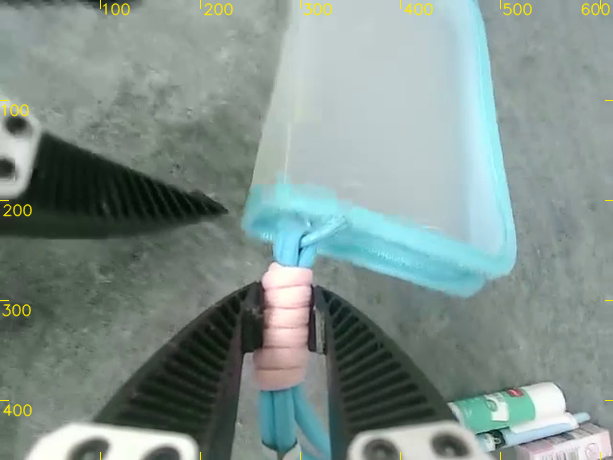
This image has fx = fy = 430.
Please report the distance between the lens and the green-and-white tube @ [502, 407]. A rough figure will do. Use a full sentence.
The depth of the green-and-white tube @ [502, 407] is 25 centimeters.

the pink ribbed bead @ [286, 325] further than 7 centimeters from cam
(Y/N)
Y.

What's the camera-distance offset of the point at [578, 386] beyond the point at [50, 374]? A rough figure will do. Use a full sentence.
The offset in depth of the point at [578, 386] relative to the point at [50, 374] is 6 centimeters.

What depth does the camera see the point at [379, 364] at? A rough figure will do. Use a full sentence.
The distance between the lens and the point at [379, 364] is 10 centimeters.

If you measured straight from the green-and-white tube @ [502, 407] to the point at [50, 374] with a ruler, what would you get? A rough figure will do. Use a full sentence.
distance from the green-and-white tube @ [502, 407] to the point at [50, 374] is roughly 25 centimeters

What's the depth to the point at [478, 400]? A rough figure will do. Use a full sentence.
From the viewpoint of this photo, the point at [478, 400] is 26 centimeters away.

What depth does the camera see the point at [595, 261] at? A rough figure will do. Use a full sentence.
The z-distance from the camera to the point at [595, 261] is 29 centimeters.

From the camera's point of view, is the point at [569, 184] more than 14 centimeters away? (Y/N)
Y.

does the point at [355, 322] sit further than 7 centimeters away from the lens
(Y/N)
Y.

